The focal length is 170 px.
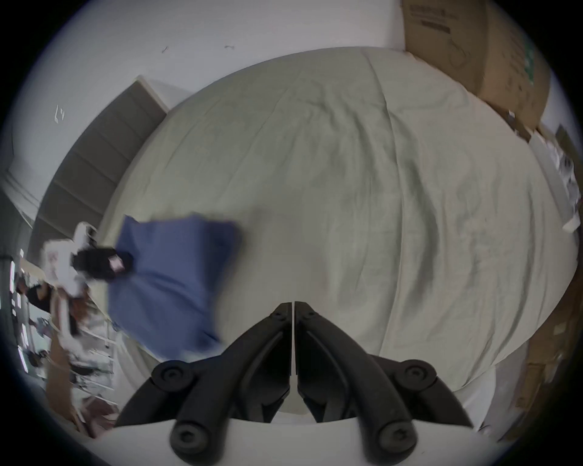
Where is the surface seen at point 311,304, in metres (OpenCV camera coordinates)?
(0.019, 0.065, 0.148)

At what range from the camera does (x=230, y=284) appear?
0.177m

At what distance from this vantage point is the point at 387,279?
5.36 inches

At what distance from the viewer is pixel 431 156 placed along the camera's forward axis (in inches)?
6.48

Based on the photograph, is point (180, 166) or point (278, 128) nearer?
point (278, 128)

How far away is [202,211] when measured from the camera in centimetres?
23.0

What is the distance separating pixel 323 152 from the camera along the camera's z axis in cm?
21.0

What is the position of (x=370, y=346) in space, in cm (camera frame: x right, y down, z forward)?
(6.8, 9.8, 11.8)

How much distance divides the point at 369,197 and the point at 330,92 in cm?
27.2

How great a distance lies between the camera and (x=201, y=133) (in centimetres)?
34.5

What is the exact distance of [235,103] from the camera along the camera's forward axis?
14.53 inches

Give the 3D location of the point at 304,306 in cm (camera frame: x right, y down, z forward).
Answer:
(0.8, 4.4, 9.7)

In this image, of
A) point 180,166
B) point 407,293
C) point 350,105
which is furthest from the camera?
point 180,166

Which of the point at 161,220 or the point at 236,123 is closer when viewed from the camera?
the point at 161,220

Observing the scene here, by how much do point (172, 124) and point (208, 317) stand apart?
77.1 cm

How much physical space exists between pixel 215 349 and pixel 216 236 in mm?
132

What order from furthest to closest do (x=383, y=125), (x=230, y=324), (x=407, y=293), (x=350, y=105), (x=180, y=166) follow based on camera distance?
1. (x=180, y=166)
2. (x=350, y=105)
3. (x=383, y=125)
4. (x=230, y=324)
5. (x=407, y=293)

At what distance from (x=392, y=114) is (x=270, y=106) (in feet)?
0.798

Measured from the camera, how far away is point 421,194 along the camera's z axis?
0.501 feet

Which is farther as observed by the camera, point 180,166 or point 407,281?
point 180,166

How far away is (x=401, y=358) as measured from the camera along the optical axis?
10.7cm

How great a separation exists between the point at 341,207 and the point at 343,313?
0.344 ft
